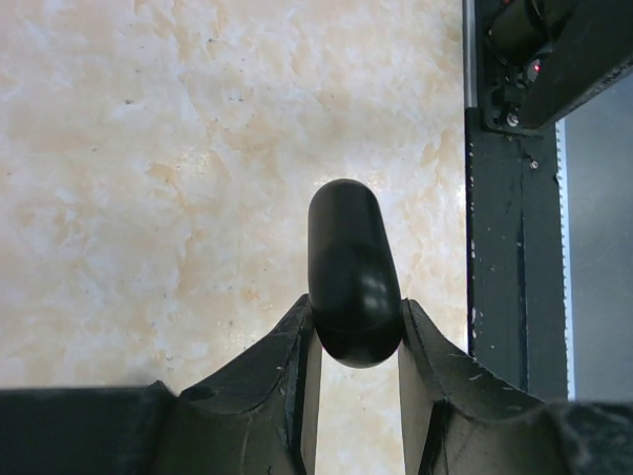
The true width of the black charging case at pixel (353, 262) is two centimetres.
